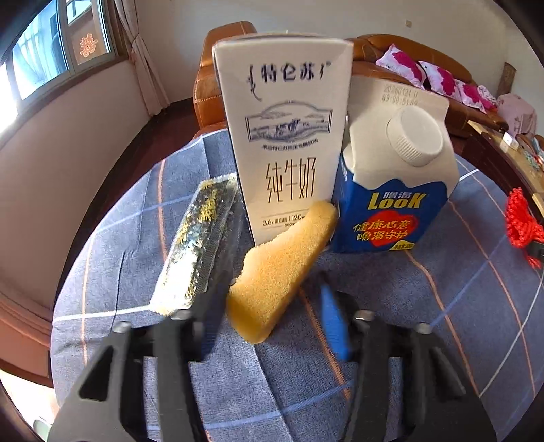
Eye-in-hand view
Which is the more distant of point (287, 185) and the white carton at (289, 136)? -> point (287, 185)
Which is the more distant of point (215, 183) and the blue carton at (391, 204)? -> point (215, 183)
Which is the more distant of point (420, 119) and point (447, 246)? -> point (447, 246)
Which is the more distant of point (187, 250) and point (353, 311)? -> point (187, 250)
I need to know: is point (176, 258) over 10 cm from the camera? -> yes
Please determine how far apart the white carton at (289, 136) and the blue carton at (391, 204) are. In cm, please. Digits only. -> 6.9
